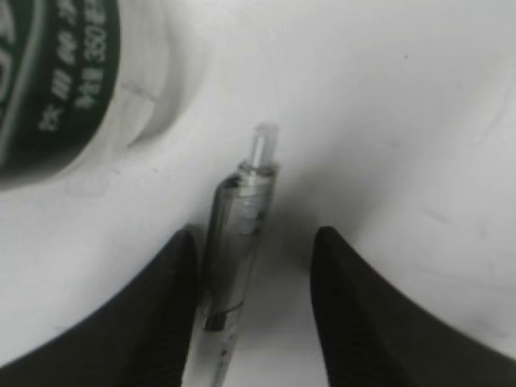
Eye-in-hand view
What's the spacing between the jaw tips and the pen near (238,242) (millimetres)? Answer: The fingertips are 18 millimetres from the pen near (238,242).
